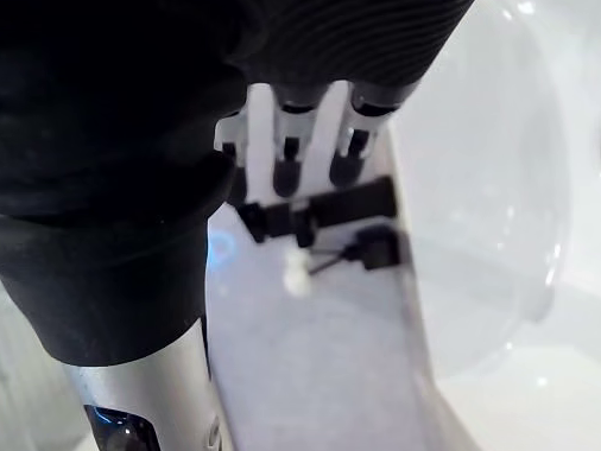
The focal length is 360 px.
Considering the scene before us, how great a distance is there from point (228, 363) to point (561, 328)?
0.42 metres

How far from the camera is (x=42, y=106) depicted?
0.04 m

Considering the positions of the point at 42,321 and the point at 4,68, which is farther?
the point at 42,321

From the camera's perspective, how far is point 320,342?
536mm

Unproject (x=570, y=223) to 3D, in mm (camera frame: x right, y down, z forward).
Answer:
(225, -1, 331)

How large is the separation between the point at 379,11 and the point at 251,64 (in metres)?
0.03

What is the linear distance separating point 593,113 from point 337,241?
278 mm

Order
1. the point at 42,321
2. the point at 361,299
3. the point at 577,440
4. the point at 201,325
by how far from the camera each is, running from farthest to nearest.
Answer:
the point at 361,299 > the point at 577,440 > the point at 201,325 > the point at 42,321

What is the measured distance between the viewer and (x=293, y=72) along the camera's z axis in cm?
8.7

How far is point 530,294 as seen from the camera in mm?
378

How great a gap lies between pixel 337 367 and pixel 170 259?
0.53m

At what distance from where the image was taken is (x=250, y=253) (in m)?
0.52

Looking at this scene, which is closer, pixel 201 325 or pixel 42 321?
pixel 42 321

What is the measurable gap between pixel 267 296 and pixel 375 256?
6.58 inches

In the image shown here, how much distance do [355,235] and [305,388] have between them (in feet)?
0.83

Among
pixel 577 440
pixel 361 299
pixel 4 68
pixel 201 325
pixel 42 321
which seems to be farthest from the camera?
pixel 361 299

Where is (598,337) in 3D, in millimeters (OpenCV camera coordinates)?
(232, 89, 307)

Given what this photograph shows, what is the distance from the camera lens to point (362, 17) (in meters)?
0.07

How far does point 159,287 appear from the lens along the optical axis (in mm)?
61

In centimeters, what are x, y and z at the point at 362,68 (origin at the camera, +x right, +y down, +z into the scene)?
(1.4, -3.7, 9.0)

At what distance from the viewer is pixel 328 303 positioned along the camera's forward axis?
0.53m

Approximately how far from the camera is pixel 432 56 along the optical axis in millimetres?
98

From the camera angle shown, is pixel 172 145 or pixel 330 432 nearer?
pixel 172 145
